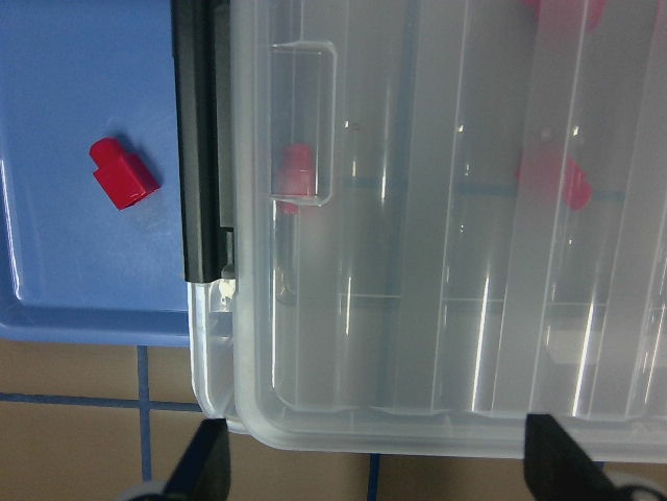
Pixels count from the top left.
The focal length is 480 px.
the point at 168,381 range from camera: 0.48 m
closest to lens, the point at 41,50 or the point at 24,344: the point at 41,50
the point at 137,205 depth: 0.44 m
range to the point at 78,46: 0.40 m
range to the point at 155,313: 0.46 m
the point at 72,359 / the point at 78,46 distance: 0.29 m
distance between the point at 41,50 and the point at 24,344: 0.27 m
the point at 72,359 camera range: 0.47 m
